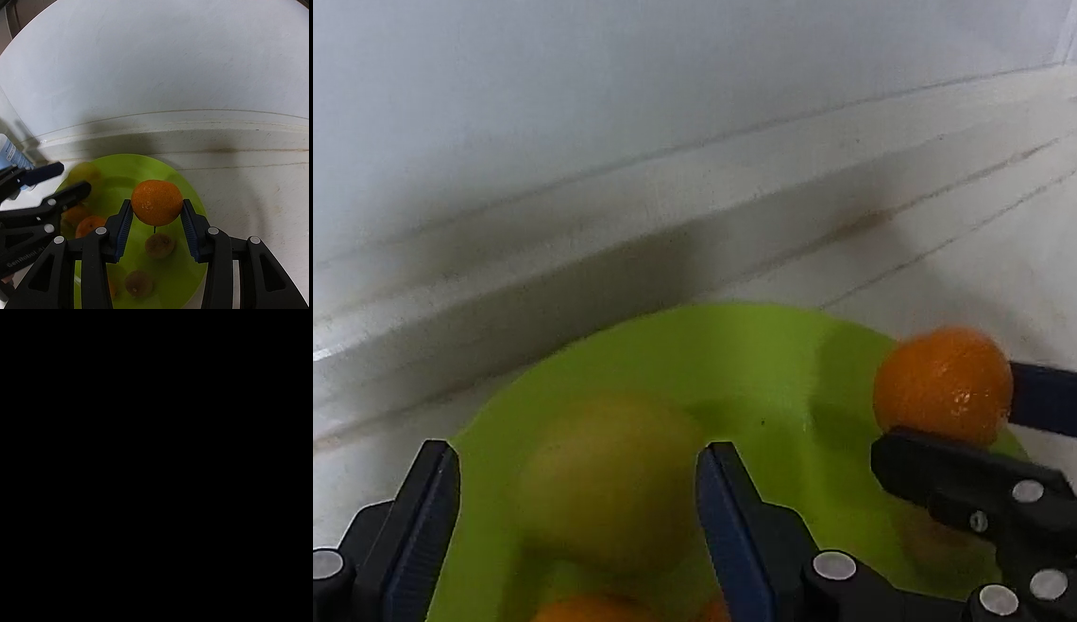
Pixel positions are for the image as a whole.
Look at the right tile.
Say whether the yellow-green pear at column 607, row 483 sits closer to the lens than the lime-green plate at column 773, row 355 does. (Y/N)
Y.
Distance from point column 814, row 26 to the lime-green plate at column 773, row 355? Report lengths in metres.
0.114 m.
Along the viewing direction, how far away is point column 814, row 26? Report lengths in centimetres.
18.3 cm.
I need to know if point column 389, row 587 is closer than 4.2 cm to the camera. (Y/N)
N.
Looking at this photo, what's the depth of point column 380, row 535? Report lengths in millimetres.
72 mm.
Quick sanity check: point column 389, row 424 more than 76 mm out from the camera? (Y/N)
Y.
